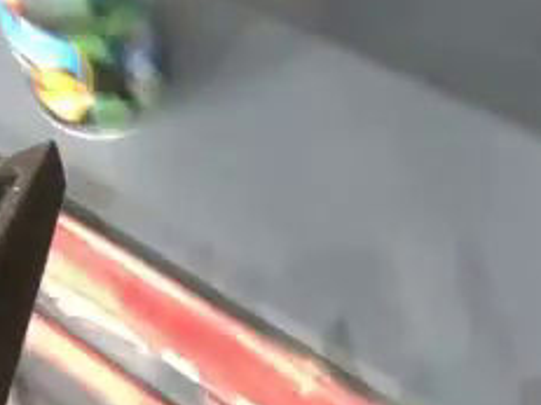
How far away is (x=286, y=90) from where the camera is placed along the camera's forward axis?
38.4 centimetres

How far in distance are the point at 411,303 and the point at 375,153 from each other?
78 mm

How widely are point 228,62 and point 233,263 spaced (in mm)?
118

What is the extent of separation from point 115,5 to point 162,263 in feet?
0.360

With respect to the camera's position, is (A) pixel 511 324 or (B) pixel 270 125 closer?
(A) pixel 511 324

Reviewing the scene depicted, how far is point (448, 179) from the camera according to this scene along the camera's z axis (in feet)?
1.138

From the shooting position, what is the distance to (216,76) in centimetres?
39.2

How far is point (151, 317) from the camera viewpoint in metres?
0.338

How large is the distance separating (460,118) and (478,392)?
13.6 centimetres

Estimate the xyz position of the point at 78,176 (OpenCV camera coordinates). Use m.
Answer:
(-0.089, -0.012, 0.364)

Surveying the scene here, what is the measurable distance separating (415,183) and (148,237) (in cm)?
12.2

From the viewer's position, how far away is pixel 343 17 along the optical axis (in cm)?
40.8

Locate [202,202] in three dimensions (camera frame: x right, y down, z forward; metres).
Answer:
(-0.030, 0.000, 0.352)

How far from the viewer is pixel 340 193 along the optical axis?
1.141ft

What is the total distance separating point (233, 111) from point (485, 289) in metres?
0.149

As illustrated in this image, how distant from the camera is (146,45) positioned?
1.152ft

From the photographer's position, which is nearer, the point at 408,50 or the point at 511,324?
the point at 511,324

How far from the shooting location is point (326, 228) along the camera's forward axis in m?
0.338

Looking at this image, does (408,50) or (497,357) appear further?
(408,50)

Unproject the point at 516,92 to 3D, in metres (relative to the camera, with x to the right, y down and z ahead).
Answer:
(0.121, -0.054, 0.371)

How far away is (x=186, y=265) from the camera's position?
0.334 metres
